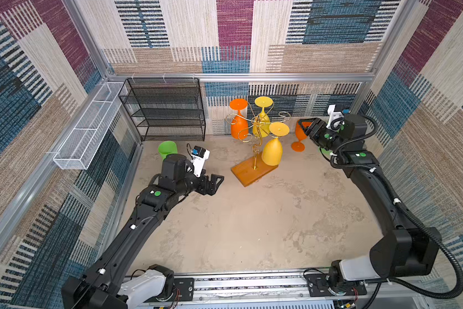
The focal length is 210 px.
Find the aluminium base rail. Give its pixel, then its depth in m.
(277, 295), 0.739 m
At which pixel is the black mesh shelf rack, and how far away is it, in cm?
(162, 109), 113.0 cm
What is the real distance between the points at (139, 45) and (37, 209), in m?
0.68
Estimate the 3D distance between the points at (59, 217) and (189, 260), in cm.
46.3
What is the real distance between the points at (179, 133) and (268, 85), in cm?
57.3
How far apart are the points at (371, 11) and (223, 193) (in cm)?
94.3
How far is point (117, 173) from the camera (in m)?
1.04
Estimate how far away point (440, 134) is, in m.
0.68
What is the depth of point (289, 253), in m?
0.83
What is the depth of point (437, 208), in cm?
69.3
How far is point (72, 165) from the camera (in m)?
0.68
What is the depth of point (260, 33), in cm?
84.7
